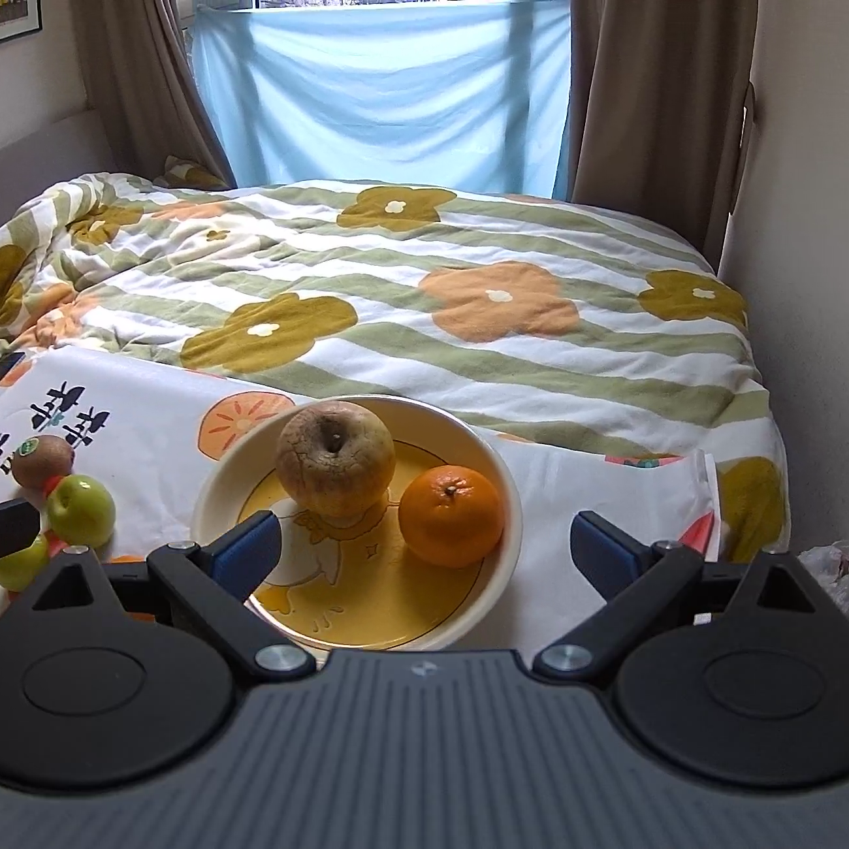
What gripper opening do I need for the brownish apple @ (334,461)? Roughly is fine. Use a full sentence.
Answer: Edge to edge, the brownish apple @ (334,461) spans 7 cm.
